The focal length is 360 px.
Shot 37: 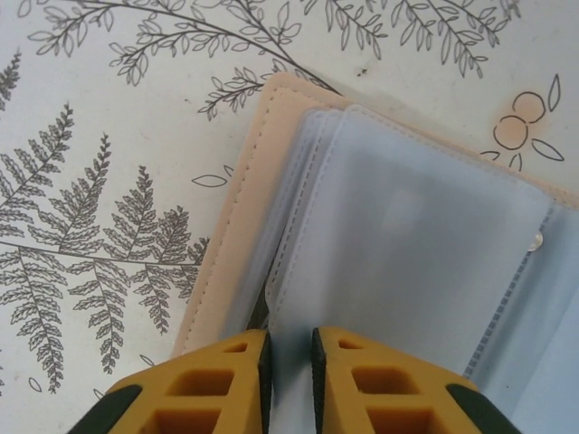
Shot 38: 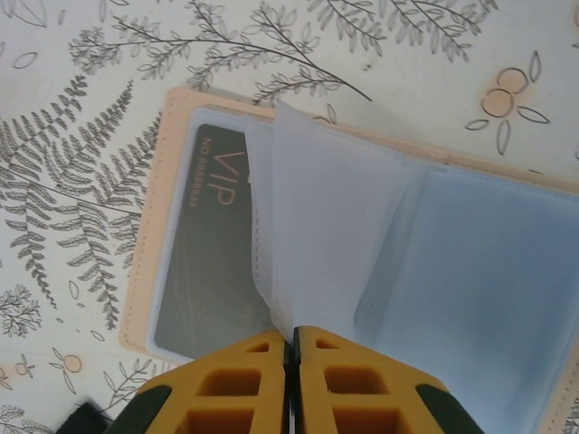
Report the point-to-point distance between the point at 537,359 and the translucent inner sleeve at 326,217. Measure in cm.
8.4 cm.
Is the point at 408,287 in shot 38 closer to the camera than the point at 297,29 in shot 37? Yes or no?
No.
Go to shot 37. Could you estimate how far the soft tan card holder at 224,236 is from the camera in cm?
10.0 cm.
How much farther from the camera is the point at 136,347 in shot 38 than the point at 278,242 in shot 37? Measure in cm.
5.1 cm.
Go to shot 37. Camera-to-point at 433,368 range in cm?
6.9 cm.
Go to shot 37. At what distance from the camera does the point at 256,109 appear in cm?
9.6 cm.
